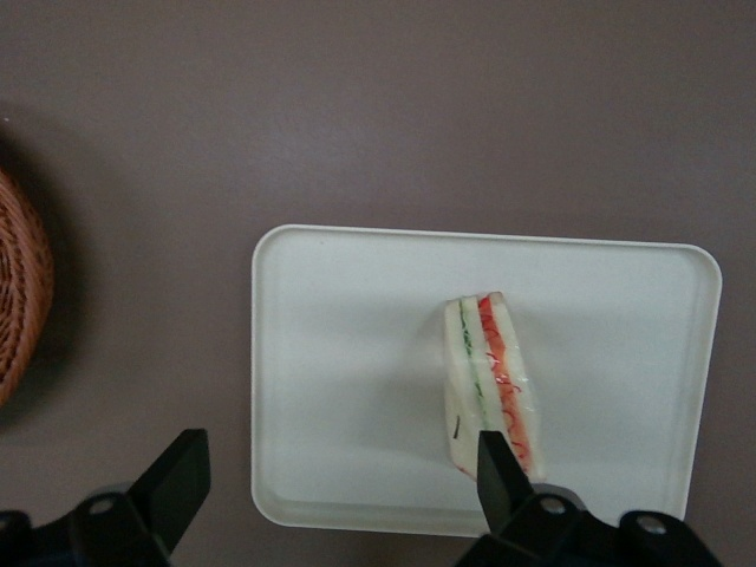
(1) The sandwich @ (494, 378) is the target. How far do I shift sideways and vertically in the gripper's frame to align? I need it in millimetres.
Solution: 93 millimetres right, then 36 millimetres down
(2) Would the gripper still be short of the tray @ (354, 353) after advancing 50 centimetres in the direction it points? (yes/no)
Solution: no
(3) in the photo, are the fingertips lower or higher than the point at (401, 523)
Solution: higher
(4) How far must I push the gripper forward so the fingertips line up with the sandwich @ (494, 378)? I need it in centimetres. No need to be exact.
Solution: 15 centimetres
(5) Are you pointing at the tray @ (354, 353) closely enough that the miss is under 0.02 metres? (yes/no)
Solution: no
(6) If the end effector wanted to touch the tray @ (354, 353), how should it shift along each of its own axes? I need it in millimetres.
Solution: 9 millimetres left, then 39 millimetres down, then 222 millimetres forward
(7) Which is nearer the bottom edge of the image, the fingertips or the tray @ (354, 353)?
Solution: the fingertips
